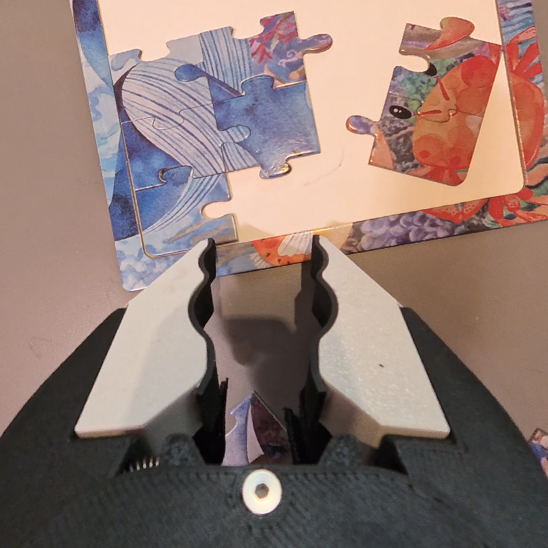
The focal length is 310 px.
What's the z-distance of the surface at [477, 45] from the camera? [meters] Maybe 0.152 m.
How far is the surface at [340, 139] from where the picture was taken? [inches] The surface at [340, 139] sits about 6.1 in away.
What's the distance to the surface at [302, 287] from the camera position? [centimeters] About 15.7 cm from the camera.
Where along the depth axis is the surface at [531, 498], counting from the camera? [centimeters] Depth: 5.3 cm.
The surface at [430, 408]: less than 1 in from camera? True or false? False.
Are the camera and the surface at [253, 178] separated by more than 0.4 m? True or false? False.
